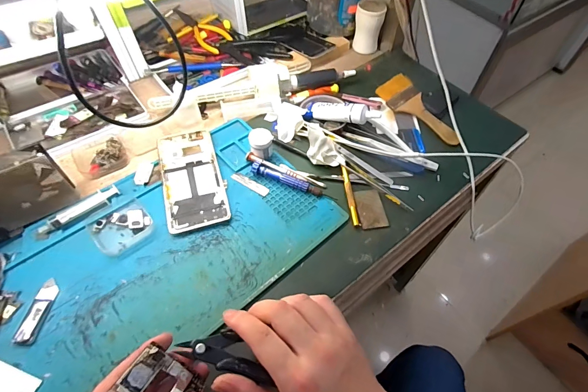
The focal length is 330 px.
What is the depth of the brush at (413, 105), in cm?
55.8
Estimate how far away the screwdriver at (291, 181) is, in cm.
45.4
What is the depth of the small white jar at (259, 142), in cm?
46.9
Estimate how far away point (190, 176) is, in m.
0.446
